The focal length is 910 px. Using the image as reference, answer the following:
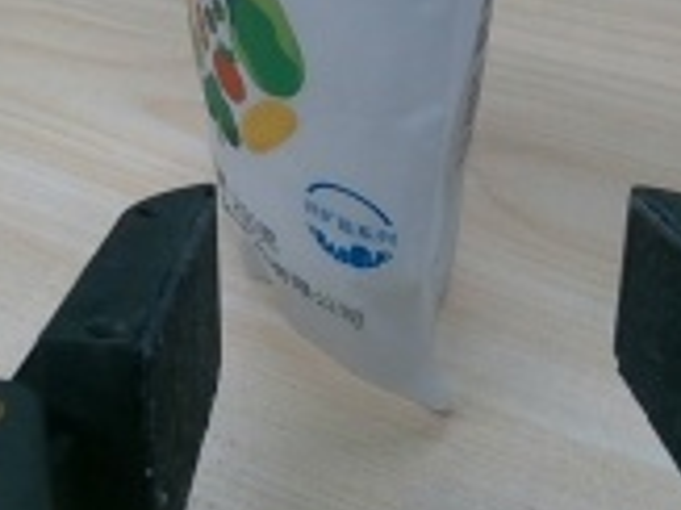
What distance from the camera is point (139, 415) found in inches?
2.83

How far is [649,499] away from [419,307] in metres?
0.054

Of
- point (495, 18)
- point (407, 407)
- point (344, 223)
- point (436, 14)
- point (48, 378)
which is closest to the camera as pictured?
point (48, 378)

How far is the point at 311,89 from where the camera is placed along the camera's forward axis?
13.6 centimetres

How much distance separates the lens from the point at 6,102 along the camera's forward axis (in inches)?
9.65

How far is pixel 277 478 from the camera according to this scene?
169 millimetres

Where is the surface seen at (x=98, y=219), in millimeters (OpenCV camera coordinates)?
(-57, -9, 214)

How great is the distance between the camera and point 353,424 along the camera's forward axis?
0.176 meters

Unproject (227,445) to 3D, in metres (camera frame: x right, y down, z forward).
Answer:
(-0.021, 0.035, 0.174)

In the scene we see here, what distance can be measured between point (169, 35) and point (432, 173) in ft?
0.508

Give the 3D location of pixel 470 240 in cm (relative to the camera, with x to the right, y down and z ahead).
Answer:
(3.0, -0.4, 20.8)

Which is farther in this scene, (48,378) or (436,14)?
(436,14)

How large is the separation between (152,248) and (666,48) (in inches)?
8.50

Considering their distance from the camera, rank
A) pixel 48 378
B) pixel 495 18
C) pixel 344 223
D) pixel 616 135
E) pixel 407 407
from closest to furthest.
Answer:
pixel 48 378
pixel 344 223
pixel 407 407
pixel 616 135
pixel 495 18

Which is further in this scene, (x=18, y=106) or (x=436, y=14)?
(x=18, y=106)

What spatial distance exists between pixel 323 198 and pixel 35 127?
0.391ft

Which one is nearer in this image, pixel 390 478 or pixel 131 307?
pixel 131 307

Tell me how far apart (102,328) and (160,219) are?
23 mm

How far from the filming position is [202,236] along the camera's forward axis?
0.305 feet

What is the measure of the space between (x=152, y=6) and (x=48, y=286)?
0.115m

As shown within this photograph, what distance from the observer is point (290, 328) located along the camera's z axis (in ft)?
0.630

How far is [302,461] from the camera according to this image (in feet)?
0.561

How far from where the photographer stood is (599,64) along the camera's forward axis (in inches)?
10.09
